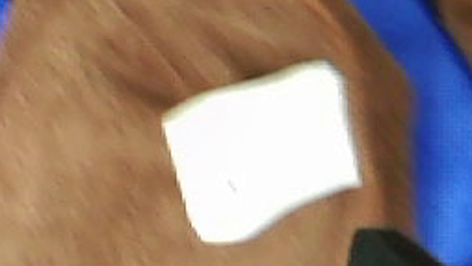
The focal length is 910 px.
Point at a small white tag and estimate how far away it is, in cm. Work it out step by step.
Pixel: (262, 146)
Edges: (179, 180), (350, 128)
Span in pixels = sqrt((350 - 179)^2 + (180 - 128)^2) = 179 px
Real span ≈ 3.5 cm
Depth = focal length * real span / span in pixels = 910 * 3.5 / 179 = 17.8 cm
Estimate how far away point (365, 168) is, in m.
0.182
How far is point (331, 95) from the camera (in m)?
0.172
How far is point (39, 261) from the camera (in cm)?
19.5
